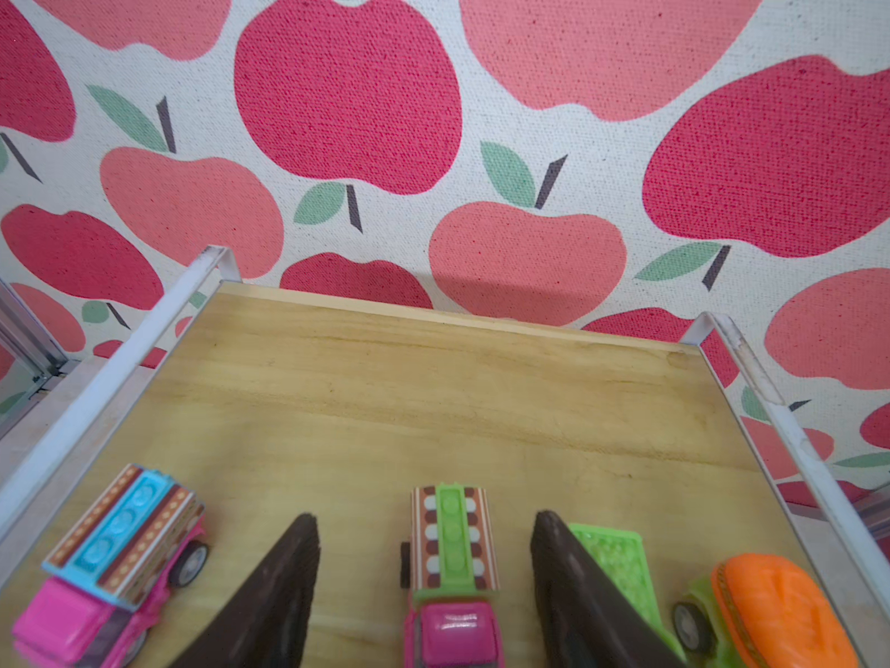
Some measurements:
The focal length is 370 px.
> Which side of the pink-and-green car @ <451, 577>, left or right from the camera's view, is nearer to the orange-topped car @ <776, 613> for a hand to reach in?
Right
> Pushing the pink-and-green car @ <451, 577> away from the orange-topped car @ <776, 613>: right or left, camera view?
Left
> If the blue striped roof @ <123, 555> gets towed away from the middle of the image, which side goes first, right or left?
Left
